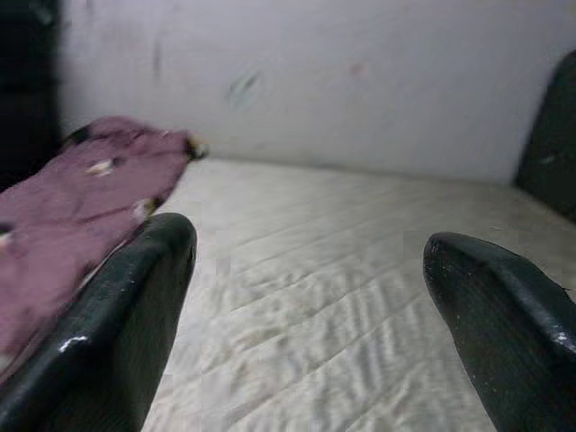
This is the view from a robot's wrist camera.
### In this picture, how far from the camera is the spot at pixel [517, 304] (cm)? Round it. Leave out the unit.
6

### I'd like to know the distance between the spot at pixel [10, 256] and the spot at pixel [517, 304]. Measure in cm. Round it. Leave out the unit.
90

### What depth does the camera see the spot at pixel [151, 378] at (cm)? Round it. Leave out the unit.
8

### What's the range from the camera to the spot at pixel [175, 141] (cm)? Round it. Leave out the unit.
131

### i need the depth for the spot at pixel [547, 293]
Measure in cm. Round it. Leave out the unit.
6

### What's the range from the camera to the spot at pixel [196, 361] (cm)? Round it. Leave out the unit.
56

